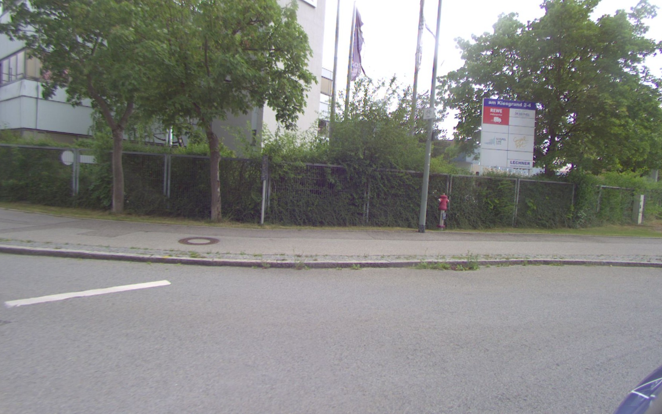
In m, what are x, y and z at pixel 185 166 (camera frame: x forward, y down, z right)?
(11.05, -1.10, -4.11)

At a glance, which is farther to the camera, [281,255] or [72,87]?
[72,87]

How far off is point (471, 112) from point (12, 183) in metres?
15.9

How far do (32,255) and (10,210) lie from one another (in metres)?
5.44

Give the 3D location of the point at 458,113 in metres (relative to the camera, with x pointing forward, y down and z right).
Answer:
(18.71, -4.31, 6.05)

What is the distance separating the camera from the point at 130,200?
1096 cm

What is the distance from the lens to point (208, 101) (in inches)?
337

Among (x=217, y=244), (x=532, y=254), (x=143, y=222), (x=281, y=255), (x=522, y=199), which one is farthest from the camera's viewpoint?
(x=522, y=199)

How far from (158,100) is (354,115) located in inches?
197

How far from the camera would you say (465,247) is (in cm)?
887

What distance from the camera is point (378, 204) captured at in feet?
38.4

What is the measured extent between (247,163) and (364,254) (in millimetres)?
4713

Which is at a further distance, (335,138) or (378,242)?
(335,138)

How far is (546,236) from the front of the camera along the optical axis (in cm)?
1109

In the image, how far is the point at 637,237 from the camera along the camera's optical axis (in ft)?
39.7

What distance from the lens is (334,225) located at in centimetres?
1078

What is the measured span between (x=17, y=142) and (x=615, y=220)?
2328 centimetres

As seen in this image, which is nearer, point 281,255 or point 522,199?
point 281,255

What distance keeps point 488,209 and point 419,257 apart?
686cm

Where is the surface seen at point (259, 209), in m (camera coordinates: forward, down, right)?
(10.55, 0.07, -1.93)

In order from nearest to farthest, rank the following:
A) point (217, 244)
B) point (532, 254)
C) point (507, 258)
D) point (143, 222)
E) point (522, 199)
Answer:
point (217, 244) < point (507, 258) < point (532, 254) < point (143, 222) < point (522, 199)

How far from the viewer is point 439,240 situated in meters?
9.48

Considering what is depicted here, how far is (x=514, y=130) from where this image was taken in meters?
14.4
